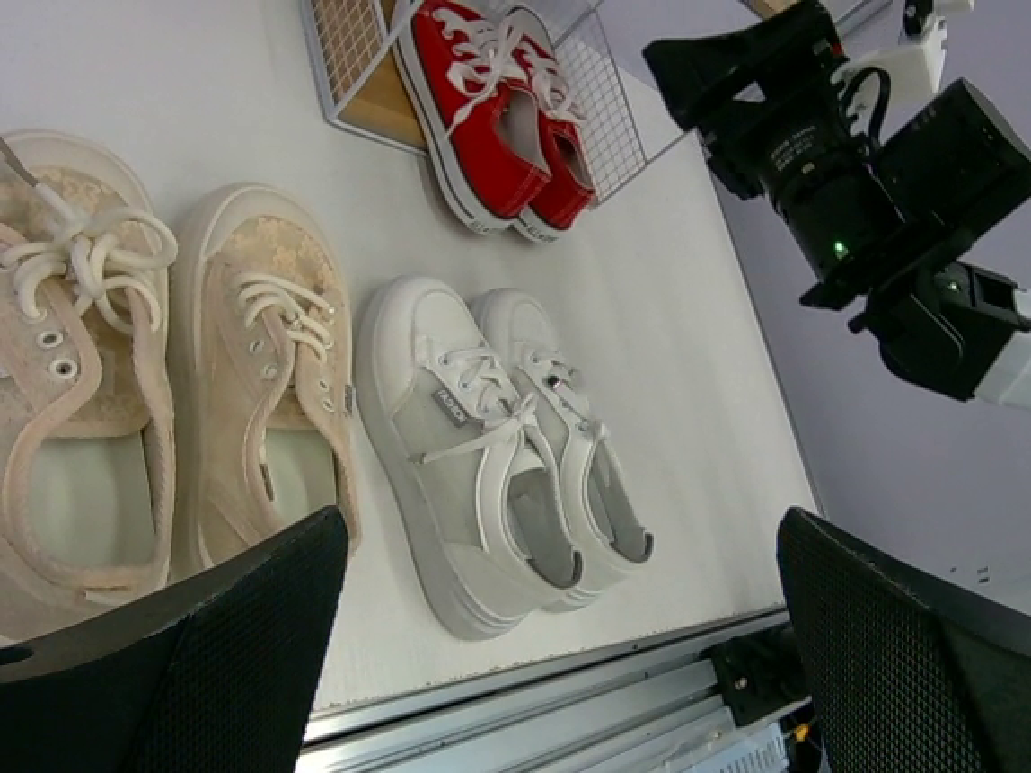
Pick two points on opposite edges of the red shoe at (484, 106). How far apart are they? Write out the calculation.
Real size ≈ 9.2 cm
Endpoints: (422, 129), (530, 91)
Apparent size = √((530 − 422)² + (129 − 91)²) = 114 px
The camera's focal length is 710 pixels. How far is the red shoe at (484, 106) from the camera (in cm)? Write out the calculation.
Depth = focal length × real size ÷ apparent size = 710 × 9.2 ÷ 114 = 57.3 cm
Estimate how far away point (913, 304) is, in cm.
39.4
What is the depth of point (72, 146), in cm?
32.2
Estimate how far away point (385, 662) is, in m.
0.40
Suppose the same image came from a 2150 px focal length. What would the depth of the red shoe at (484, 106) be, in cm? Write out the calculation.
Depth = focal length × real size ÷ apparent size = 2150 × 9.2 ÷ 114 = 173.5 cm
